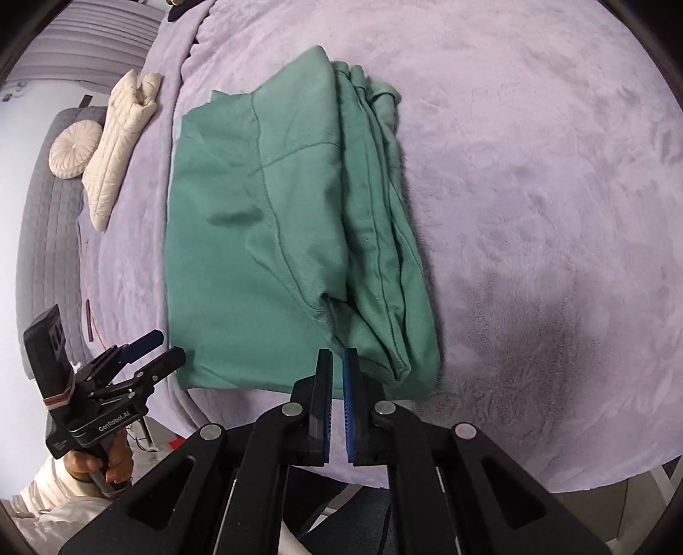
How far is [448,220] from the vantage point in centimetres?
13.8

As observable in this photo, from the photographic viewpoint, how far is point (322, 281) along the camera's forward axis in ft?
0.422

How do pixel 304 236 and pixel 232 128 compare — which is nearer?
pixel 304 236

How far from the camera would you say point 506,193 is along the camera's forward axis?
120mm

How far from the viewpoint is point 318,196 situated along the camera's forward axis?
0.138 metres

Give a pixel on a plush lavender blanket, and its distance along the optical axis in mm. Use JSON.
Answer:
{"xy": [534, 179], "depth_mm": 111}

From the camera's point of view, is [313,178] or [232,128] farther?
[232,128]

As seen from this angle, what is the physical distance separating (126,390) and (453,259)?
278 millimetres

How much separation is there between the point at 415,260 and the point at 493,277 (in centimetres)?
4.4

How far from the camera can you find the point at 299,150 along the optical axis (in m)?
0.149

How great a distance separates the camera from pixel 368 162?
0.142 m

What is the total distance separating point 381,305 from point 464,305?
0.149 ft

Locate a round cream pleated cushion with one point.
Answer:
(75, 148)

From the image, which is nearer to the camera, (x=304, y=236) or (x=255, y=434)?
(x=255, y=434)

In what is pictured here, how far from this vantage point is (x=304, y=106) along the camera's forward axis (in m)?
0.151

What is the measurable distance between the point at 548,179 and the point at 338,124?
0.136 metres

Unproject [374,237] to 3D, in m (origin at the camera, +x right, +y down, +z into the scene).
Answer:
(0.021, -0.030, 0.141)

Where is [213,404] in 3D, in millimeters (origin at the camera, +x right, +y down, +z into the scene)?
(-141, 129, 262)

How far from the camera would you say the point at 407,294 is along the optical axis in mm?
139
